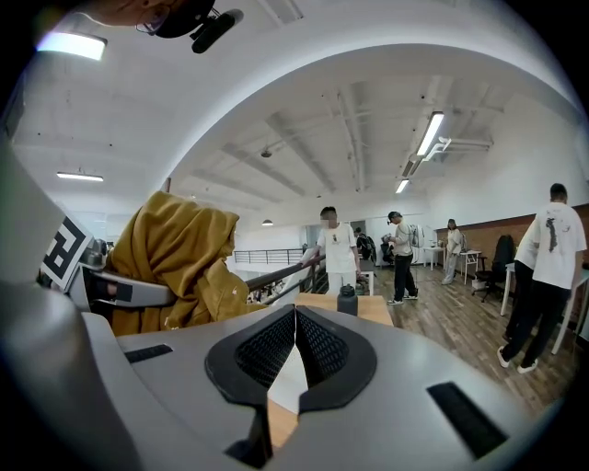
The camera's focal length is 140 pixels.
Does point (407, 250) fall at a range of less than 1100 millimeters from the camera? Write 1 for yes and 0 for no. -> 0
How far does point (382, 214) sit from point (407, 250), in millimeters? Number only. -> 3167
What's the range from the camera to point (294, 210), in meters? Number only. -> 6.19
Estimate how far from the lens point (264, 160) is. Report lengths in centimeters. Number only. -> 341
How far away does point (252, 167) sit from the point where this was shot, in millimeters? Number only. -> 3509
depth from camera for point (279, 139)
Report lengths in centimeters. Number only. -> 263
